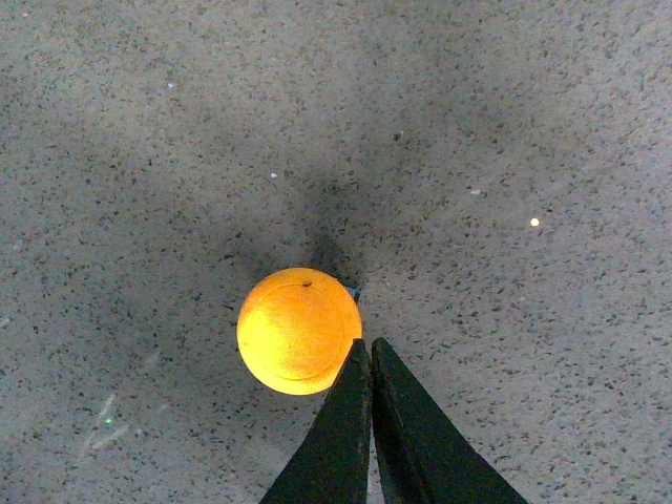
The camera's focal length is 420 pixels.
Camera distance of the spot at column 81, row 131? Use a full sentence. The distance from the camera to the spot at column 81, row 131 is 20.5 centimeters.
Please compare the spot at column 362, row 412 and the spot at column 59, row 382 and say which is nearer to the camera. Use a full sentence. Measured from the camera, the closer of the spot at column 362, row 412 and the spot at column 59, row 382 is the spot at column 362, row 412.
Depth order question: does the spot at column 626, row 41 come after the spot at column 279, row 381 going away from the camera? yes
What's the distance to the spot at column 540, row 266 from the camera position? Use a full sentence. The distance from the camera to the spot at column 540, row 266 is 18.1 centimeters.
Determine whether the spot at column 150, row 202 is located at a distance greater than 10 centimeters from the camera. yes
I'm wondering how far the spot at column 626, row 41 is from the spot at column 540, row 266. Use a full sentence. A string stretched from the spot at column 540, row 266 to the spot at column 626, row 41 would measure 10.9 centimeters.
